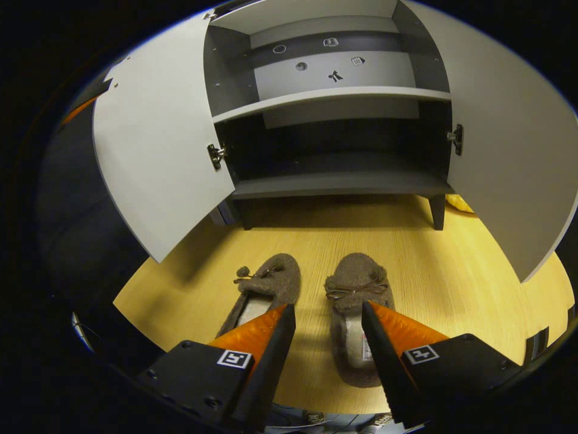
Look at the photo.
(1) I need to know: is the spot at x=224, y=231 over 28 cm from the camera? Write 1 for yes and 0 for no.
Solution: 1
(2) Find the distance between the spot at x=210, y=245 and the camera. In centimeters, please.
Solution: 47.3
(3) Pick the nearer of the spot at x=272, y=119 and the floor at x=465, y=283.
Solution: floor at x=465, y=283
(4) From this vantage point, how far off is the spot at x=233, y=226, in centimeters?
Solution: 52.4
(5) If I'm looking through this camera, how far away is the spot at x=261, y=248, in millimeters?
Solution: 412
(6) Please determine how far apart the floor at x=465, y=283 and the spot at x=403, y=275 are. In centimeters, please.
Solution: 11.5
